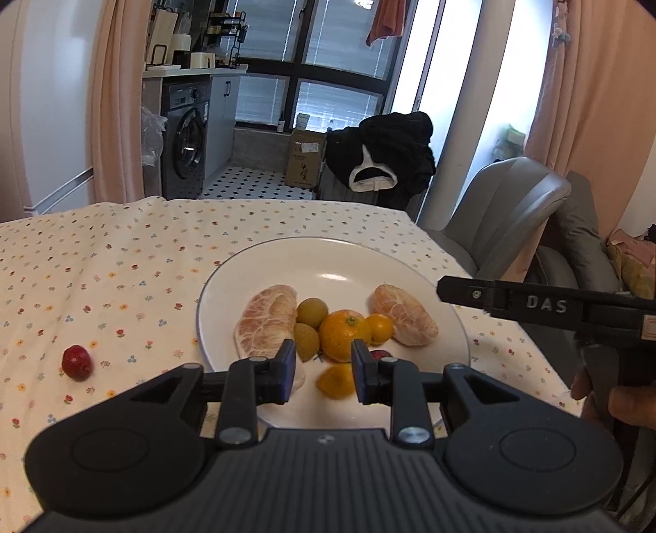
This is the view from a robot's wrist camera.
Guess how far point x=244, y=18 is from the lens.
Somewhere near 190.1 cm.
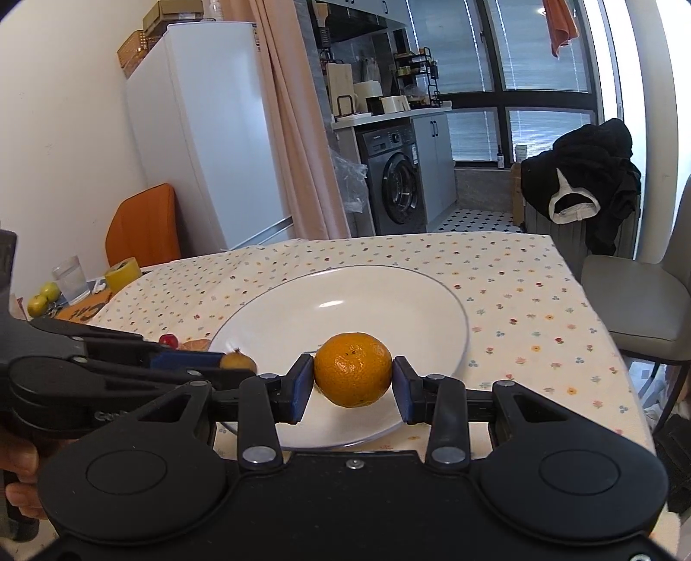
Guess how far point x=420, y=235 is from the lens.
Somewhere near 46.6 cm.
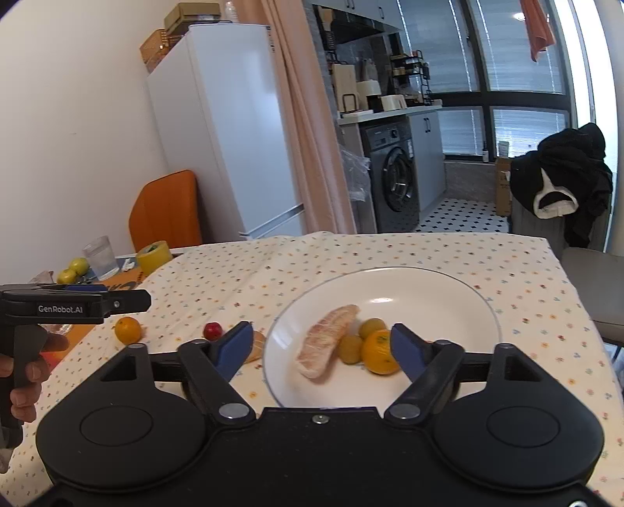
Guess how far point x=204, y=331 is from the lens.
Somewhere near 32.3 cm.
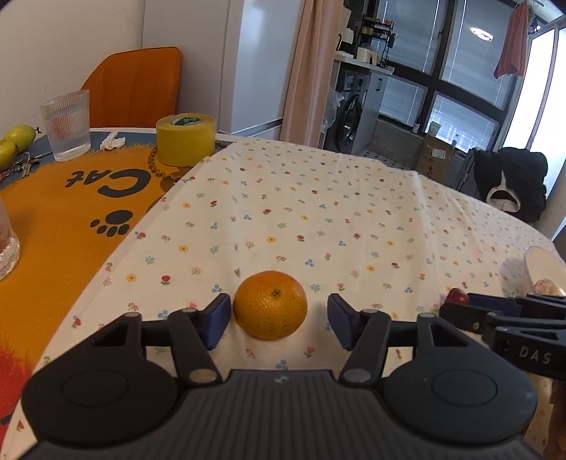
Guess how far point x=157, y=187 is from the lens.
Somewhere near 26.8 cm.
